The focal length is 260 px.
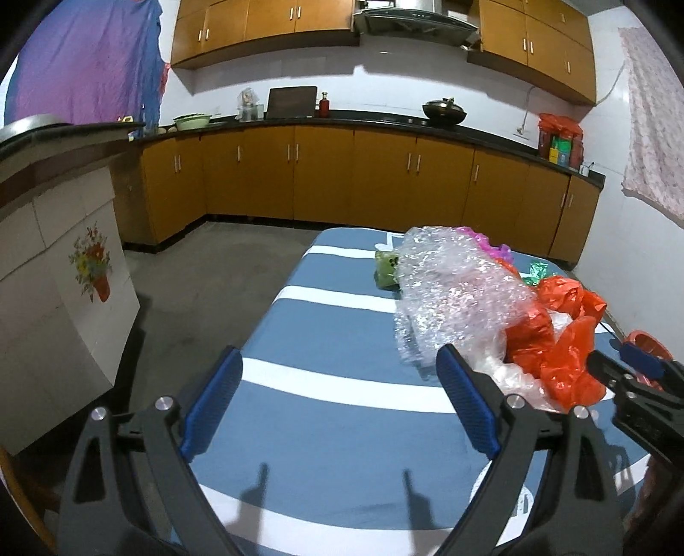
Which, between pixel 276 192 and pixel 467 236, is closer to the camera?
pixel 467 236

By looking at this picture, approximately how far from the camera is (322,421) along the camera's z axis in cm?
18.6

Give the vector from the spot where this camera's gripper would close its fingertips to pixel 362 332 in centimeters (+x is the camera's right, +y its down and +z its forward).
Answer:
(2.4, 2.2, 15.0)

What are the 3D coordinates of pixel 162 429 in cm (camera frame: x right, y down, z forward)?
(-5.0, 4.2, 5.2)

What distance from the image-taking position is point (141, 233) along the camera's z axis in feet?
4.520

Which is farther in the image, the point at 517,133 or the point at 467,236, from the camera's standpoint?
the point at 517,133

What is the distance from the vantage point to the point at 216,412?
77mm

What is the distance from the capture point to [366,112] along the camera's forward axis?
1.781m

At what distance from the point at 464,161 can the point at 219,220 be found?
1858mm

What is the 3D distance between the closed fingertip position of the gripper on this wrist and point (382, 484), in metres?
0.114

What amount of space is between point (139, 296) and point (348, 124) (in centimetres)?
154.3

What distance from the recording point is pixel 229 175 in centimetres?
168.5

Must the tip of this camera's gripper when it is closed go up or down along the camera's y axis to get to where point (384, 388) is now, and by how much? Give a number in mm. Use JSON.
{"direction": "down", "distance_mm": 62}

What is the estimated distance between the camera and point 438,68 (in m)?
1.478

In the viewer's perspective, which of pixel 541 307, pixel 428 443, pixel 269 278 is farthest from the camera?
pixel 269 278

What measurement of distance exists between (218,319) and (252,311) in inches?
6.07

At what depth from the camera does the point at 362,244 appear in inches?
18.66

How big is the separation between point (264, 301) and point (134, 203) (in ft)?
3.815

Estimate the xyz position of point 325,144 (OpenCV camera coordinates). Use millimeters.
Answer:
(-91, -844, 1493)

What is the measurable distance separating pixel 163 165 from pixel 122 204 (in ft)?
1.355

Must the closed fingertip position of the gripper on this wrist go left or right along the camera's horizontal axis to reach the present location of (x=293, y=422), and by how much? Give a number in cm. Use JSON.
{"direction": "left", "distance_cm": 3.7}

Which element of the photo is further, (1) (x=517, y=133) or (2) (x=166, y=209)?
(1) (x=517, y=133)

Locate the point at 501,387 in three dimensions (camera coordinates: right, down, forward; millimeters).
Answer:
(132, 88, 172)

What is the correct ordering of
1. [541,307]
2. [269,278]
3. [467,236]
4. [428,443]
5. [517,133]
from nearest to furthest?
1. [428,443]
2. [541,307]
3. [467,236]
4. [269,278]
5. [517,133]

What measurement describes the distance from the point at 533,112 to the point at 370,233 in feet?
7.492

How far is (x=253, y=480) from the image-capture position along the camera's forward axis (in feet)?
0.446

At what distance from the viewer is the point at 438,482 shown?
0.140 metres
